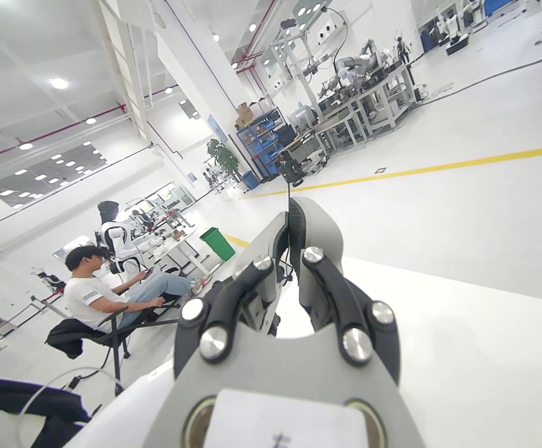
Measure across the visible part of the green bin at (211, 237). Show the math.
Real span ≈ 49.3 cm
Opposite edges: (206, 231), (231, 256)
Apparent span = √((231 - 206)² + (256 - 231)²) = 35 px
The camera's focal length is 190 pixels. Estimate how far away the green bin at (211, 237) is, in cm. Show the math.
Distance from the camera = focal length × real span / apparent span = 190 × 49.3 / 35 = 267.6 cm
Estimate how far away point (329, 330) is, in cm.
6.3
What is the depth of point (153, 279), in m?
2.03
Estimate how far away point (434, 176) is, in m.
1.76
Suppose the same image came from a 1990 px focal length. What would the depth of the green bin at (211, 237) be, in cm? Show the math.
Distance from the camera = focal length × real span / apparent span = 1990 × 49.3 / 35 = 2803.1 cm
